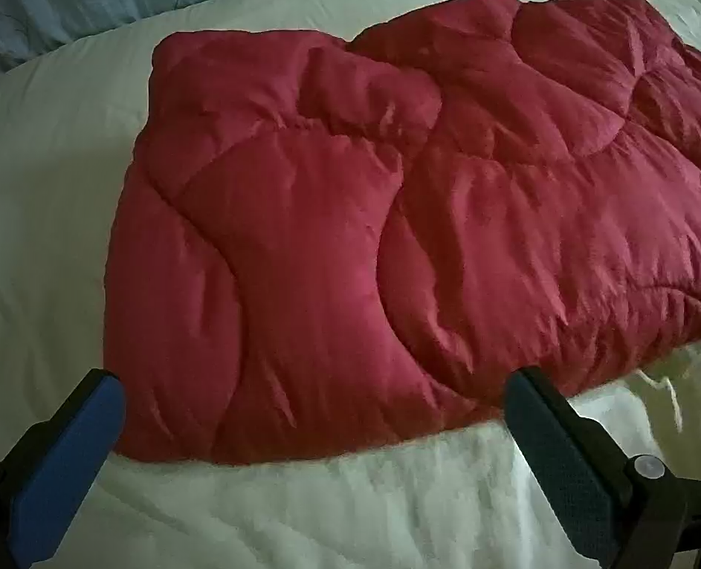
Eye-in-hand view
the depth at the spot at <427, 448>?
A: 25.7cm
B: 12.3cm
A
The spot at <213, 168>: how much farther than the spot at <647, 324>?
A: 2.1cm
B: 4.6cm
B
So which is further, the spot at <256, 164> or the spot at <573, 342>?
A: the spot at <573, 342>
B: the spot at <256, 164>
B
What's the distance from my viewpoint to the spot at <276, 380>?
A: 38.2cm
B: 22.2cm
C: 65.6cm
B
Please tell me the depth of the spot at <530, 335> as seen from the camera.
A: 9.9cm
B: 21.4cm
B
